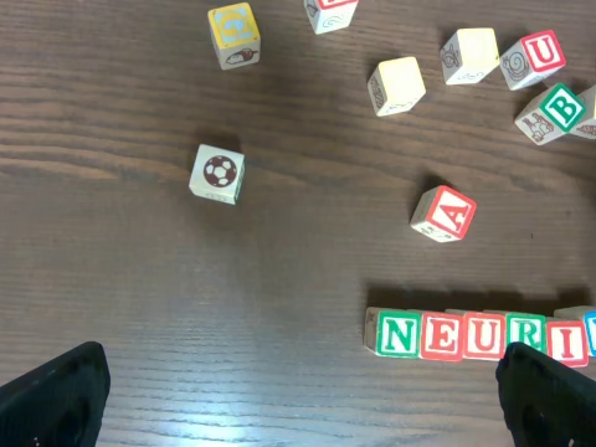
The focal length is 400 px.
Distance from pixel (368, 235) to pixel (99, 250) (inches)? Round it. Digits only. 8
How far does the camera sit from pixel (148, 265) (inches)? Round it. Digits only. 11
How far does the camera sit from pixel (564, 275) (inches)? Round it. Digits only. 12
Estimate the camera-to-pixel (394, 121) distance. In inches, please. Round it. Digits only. 12
